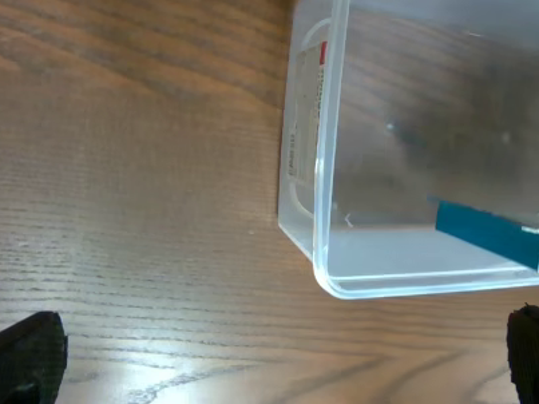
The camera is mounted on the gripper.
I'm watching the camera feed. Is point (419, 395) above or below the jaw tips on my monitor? below
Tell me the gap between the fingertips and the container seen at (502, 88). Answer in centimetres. 34.5 cm
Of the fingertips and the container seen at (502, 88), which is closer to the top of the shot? the container seen at (502, 88)
